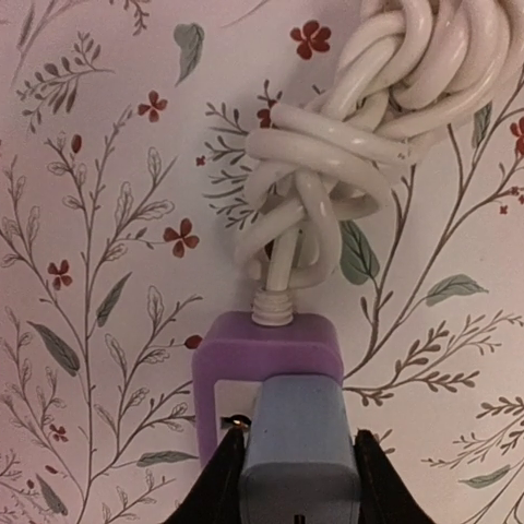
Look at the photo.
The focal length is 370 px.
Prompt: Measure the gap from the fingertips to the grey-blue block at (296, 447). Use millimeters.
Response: Roughly 21 mm.

